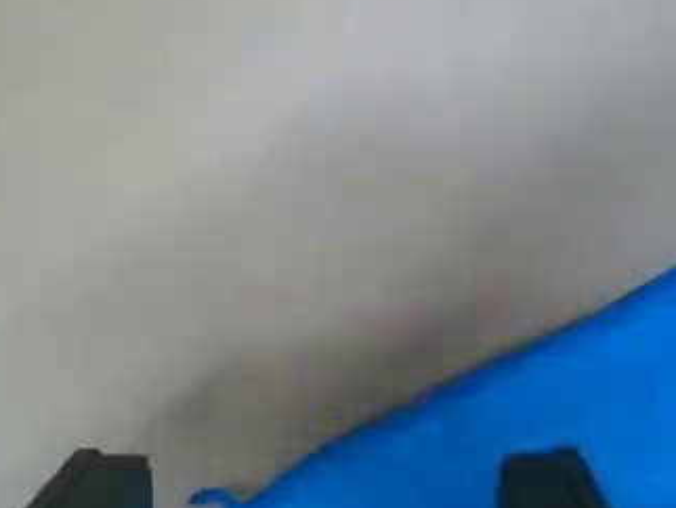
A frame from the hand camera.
Estimate how far from the lens point [152, 271] is.
1) 26 cm
2) 12 cm
3) 54 cm
4) 6 cm
1
For this image, determine the depth of point [301, 395].
1) 26 cm
2) 14 cm
3) 7 cm
1
How far away does point [521, 236] sit from the point where this was shot?
1) 13 cm
2) 7 cm
3) 25 cm
4) 4 cm
3
Please report the distance between the lens and point [32, 271].
1) 43 cm
2) 72 cm
3) 26 cm
3
